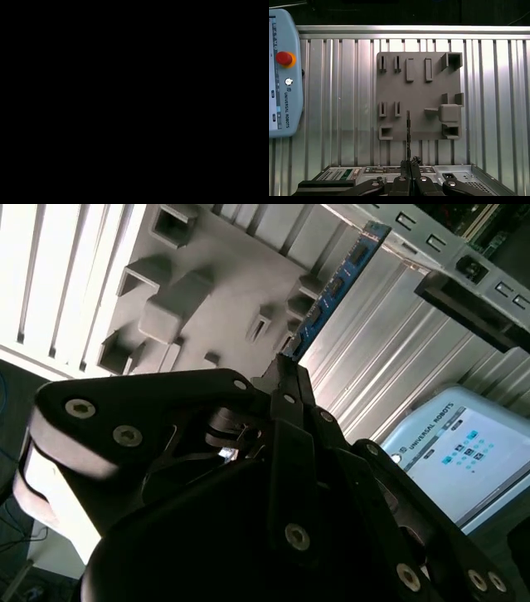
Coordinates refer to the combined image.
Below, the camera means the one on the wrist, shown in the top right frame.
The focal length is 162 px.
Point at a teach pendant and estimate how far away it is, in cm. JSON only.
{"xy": [281, 73], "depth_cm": 36.1}
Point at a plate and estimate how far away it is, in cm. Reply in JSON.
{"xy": [420, 94], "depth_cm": 39.7}
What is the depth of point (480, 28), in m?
0.415
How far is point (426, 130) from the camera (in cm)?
39.5
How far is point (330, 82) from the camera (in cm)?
39.8
